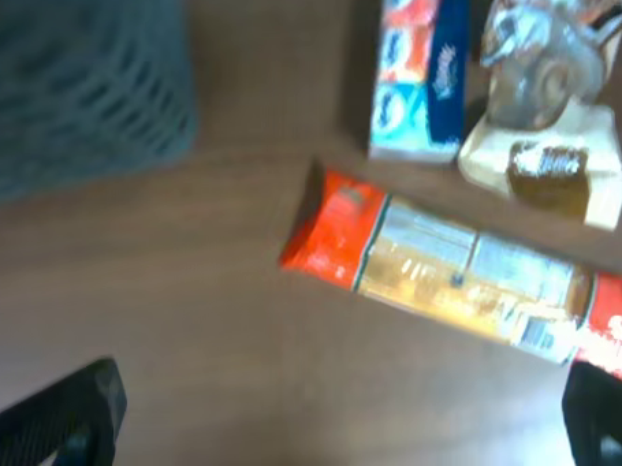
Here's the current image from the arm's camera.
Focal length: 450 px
Question: Tell me the along-axis distance from the gripper's tips to the orange biscuit pack at <529, 299>. Answer in inches. Reply in plain English.
Answer: Depth-wise, along the approach, the orange biscuit pack at <529, 299> lies in front of the fingers by 8.8 inches.

Question: Tell me which way, left or right, the TCP should go for the orange biscuit pack at <529, 299>. Reply in plain English.
Answer: To grasp the orange biscuit pack at <529, 299>, the jaws have to slide right.

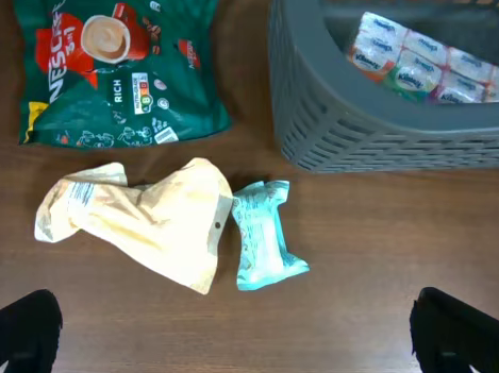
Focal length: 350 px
Question: Tell me the along-axis distance from the gripper's tips to the teal packet at <269, 265>. Answer in inches. Reply in plain English.
Answer: Depth-wise, along the approach, the teal packet at <269, 265> lies in front of the fingers by 9.1 inches.

Question: Tell me which way, left or right, the TCP should go for the teal packet at <269, 265>. Reply in plain English.
Answer: To grasp the teal packet at <269, 265>, the jaws have to slide right.

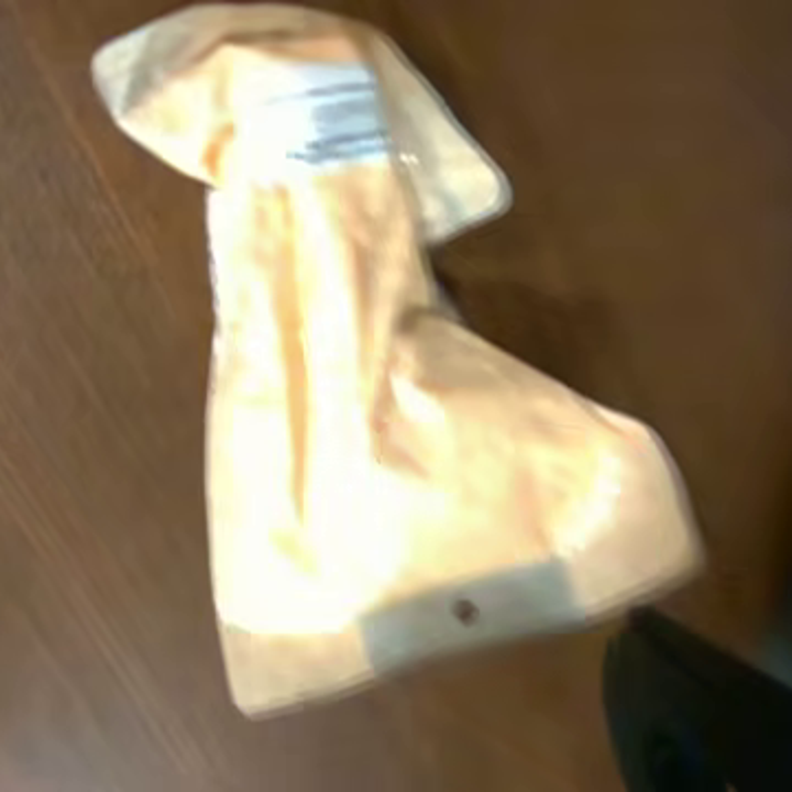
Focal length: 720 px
Question: Tell me the along-axis distance from the gripper's tips to the cream pouch. Answer in inches. Reply in plain English.
Answer: Depth-wise, along the approach, the cream pouch lies in front of the fingers by 4.2 inches.

Question: Tell me which way, left or right, the TCP should go for the cream pouch. Reply in plain English.
Answer: To grasp the cream pouch, the jaws have to slide right.

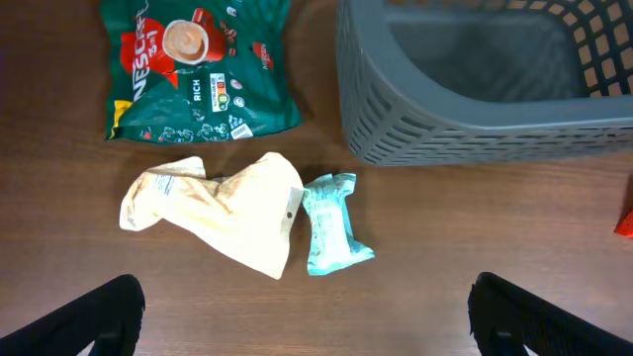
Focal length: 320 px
Question: Tell me the along-axis distance from the gripper's tips to the teal packet at <337, 251>. Answer in inches. Reply in plain English.
Answer: Depth-wise, along the approach, the teal packet at <337, 251> lies in front of the fingers by 9.1 inches.

Question: Tell me which way, left or right, the TCP should go for the teal packet at <337, 251>. Reply in plain English.
Answer: To grasp the teal packet at <337, 251>, the jaws have to slide right.

